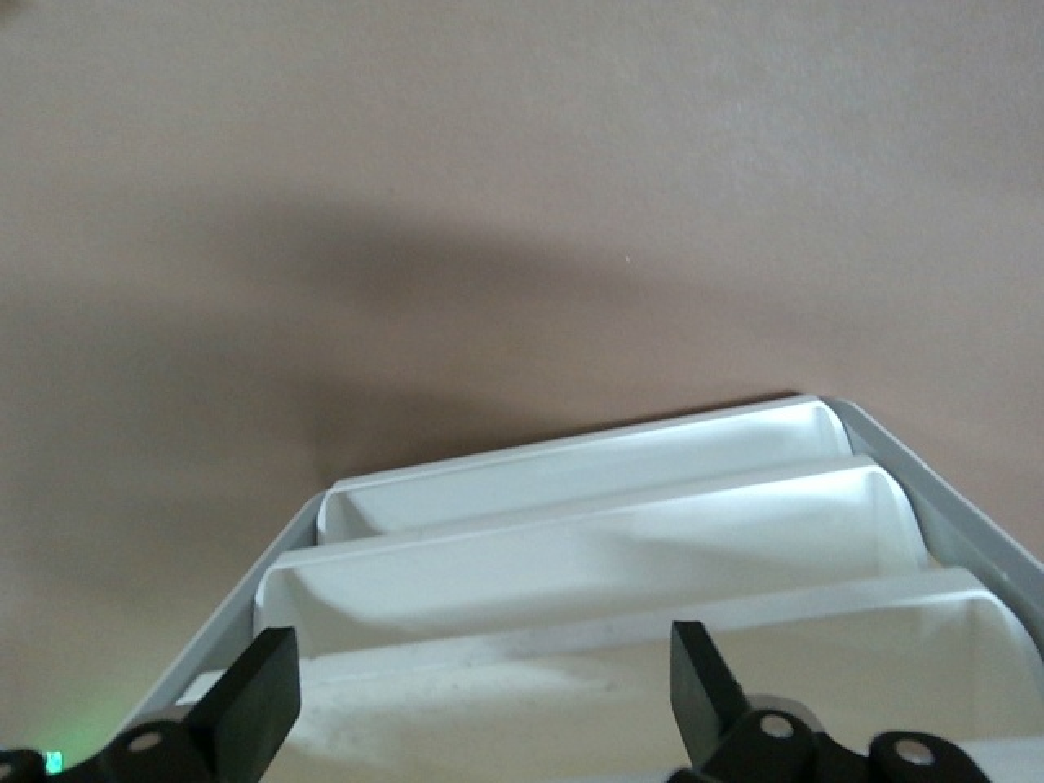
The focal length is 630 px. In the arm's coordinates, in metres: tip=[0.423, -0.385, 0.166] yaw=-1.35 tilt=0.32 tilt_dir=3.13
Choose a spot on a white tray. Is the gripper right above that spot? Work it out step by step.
White tray: at (791, 431)
Spot straight below the gripper: (530, 391)
Error right in the picture ~ 0.121 m
Error up in the picture ~ -0.007 m
Picture right, in the arm's axes = (cos(yaw), sin(yaw)) = (cos(-1.35), sin(-1.35)) = (0.219, -0.976)
Picture up, in the arm's axes = (-sin(yaw), cos(yaw)) = (0.976, 0.219)
Move = error right * picture right + error up * picture up = 0.121 * (0.219, -0.976) + (-0.007) * (0.976, 0.219) = (0.020, -0.120) m
New position = tip + move = (0.423, -0.385) + (0.020, -0.120) = (0.443, -0.505) m
Distance to move = sqrt(0.020**2 + (-0.120)**2) = 0.122 m
Lined up (within 0.02 m)? 0.122 >= 0.02, so no
